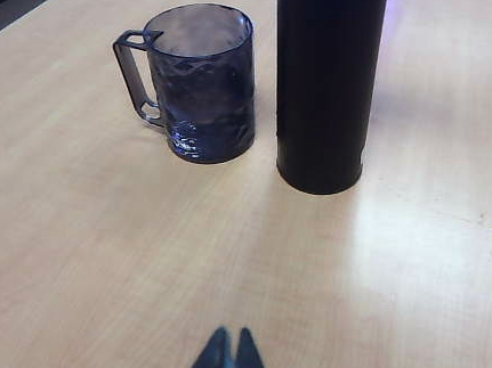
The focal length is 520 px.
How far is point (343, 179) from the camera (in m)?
0.365
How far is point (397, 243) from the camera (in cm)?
33.7
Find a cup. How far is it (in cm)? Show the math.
Position in the image: (196, 46)
Opposite edges: (182, 7), (185, 159)
Span in pixels = √((185 - 182)² + (159 - 7)²) = 152 px
Real span ≈ 11.4 cm
Distance = focal length × real span / span in pixels = 520 × 11.4 / 152 = 39.0 cm
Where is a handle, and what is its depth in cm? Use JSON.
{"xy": [126, 60], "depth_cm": 39.5}
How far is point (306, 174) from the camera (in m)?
0.362
